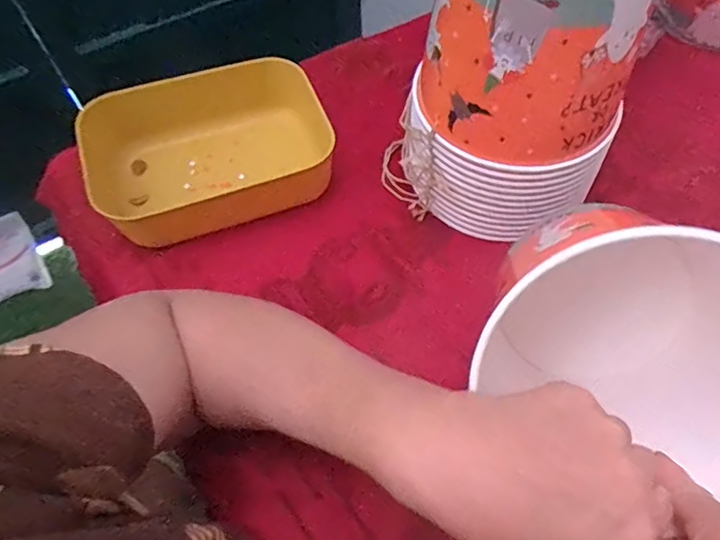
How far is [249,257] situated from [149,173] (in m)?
0.141

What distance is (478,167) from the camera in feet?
1.284

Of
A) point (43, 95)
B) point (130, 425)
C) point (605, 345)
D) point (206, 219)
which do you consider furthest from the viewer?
point (43, 95)

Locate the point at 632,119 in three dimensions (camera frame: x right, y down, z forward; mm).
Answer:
(269, -149, 502)

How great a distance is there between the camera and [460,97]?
0.355 m

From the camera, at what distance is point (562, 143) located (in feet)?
1.175

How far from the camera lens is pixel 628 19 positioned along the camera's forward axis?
0.967 ft

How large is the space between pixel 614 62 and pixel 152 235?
0.355 meters

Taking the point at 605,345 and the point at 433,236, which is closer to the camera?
the point at 605,345

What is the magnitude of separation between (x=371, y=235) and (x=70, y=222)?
1.008 feet

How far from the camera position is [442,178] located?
1.362 ft

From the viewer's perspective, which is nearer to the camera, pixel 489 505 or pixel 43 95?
pixel 489 505

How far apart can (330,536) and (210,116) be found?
385 mm

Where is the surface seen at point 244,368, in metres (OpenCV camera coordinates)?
(-0.060, 0.052, 0.288)

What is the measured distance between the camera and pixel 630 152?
47.7 cm

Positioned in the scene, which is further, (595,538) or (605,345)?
(605,345)

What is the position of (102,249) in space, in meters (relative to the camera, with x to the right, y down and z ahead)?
(-0.256, -0.021, 0.558)

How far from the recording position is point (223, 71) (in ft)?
1.636

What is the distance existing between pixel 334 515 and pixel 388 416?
139 millimetres

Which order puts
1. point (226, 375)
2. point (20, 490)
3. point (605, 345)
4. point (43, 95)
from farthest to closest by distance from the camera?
point (43, 95) > point (605, 345) > point (226, 375) > point (20, 490)

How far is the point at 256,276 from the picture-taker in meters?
0.441

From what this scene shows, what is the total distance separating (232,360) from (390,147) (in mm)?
280

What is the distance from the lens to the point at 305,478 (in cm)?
35.8
